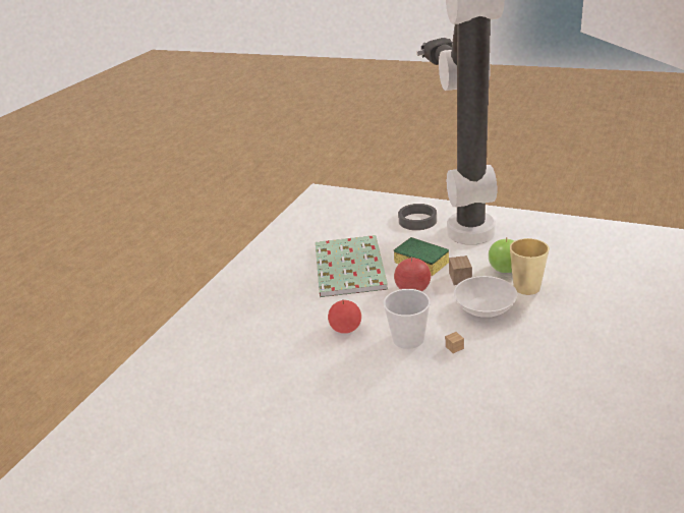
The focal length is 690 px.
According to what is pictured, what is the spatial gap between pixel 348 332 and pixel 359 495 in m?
0.370

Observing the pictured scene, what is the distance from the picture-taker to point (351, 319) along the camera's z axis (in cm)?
129.8

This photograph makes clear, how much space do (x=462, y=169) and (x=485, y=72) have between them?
0.707 ft

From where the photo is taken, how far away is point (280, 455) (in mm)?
1083

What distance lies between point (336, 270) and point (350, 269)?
0.102 ft

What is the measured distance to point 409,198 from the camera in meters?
1.788

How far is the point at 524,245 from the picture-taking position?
4.574 feet

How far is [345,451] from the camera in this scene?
1078 millimetres

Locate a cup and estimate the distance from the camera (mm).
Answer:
(409,325), 1236 mm

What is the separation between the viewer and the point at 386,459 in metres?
1.057

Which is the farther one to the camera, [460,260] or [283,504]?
[460,260]

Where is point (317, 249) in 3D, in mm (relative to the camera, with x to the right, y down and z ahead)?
(-57, -15, 1583)

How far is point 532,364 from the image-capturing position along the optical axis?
3.963ft

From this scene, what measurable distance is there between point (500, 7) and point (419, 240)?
50.8 cm

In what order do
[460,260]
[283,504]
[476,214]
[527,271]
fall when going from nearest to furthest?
[283,504], [527,271], [460,260], [476,214]

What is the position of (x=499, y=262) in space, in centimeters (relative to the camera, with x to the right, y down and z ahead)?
(32.4, 1.2, 142.5)

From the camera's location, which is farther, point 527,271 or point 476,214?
point 476,214

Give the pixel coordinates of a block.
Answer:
[454, 342]

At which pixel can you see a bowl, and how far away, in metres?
(485, 295), 1.387 metres

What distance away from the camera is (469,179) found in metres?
1.504
